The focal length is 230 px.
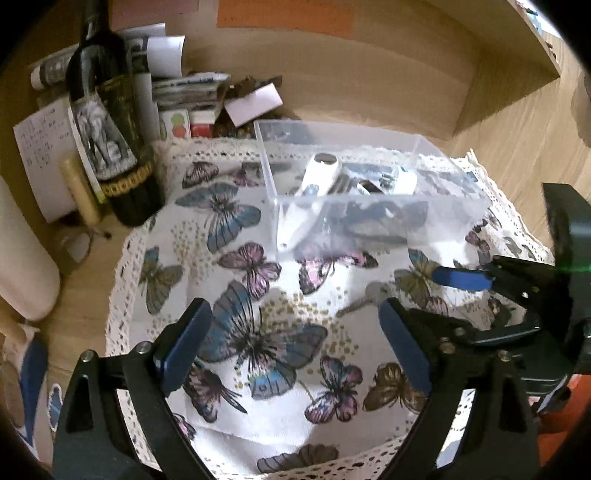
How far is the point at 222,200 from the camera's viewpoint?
0.774 ft

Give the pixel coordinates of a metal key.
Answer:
(365, 297)

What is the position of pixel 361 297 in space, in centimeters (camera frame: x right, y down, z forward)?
(5.6, 5.1, 18.4)

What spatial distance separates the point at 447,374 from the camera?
0.051 meters

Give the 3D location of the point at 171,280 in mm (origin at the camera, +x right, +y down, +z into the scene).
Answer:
(-106, 36, 172)

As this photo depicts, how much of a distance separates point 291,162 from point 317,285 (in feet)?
0.621

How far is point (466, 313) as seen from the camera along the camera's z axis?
6.91 inches

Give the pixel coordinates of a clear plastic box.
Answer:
(369, 207)

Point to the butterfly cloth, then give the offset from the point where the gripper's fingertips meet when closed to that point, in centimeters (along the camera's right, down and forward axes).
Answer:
(258,332), offset (-2.7, 3.4, 2.3)

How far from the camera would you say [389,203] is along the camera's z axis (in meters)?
0.164

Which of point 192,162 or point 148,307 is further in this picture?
point 192,162

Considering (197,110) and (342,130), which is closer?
(197,110)

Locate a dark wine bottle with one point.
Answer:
(110, 122)

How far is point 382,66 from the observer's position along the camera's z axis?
0.293 metres

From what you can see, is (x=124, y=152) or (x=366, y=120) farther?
(x=366, y=120)

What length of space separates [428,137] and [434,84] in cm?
13.2

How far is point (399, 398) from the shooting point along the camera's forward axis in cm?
12.4

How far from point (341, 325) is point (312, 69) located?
363 millimetres

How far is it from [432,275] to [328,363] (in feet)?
0.417

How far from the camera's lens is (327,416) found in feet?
0.381

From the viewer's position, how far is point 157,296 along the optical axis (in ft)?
0.521
